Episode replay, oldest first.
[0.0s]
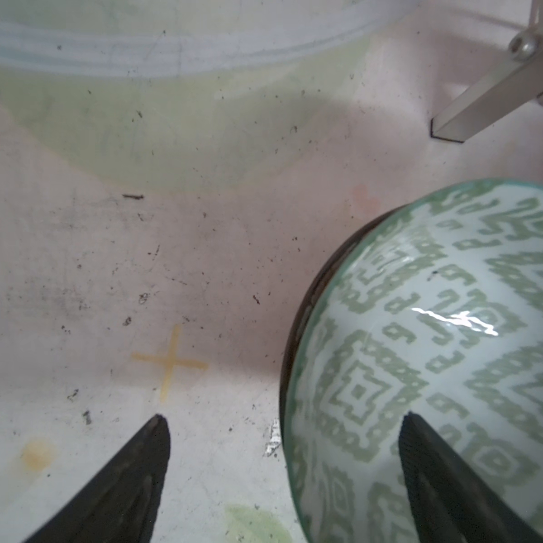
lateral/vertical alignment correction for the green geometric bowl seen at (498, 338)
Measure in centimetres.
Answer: right 9.1; up 0.2
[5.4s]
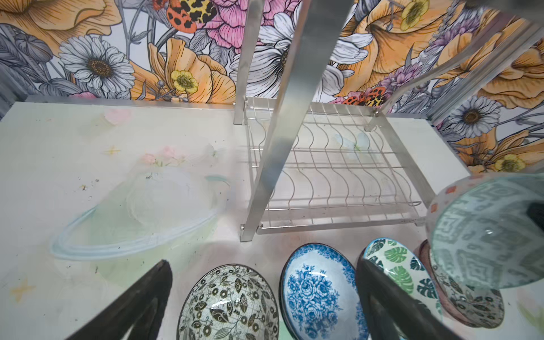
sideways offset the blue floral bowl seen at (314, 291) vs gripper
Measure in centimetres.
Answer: right 7.6
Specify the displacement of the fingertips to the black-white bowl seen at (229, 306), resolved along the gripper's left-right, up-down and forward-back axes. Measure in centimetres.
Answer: left 4.8; down 20.6; forward 9.8
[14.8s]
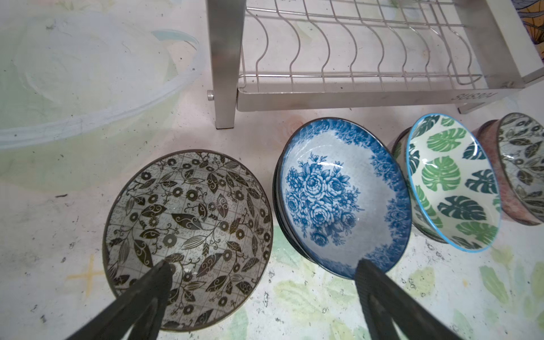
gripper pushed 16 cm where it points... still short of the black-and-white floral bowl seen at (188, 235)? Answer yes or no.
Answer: no
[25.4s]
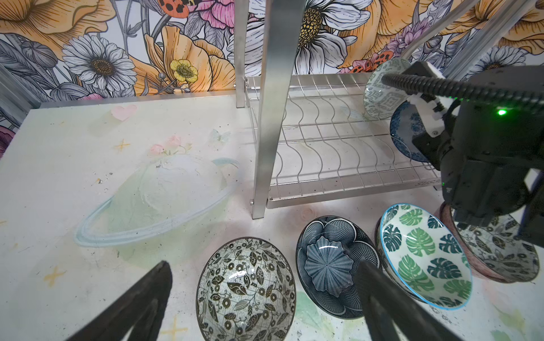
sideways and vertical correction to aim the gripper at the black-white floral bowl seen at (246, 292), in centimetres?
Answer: left 2.4; down 18.5
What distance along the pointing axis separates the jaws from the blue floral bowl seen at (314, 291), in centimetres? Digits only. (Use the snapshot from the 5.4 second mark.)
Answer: 11.2
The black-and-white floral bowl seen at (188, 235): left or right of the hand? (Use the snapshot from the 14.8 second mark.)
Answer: left
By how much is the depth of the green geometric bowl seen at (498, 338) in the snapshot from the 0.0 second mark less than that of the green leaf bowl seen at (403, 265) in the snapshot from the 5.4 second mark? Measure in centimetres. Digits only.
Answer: 17.9
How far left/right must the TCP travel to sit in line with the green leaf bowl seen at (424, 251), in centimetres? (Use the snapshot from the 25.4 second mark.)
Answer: right 24.7
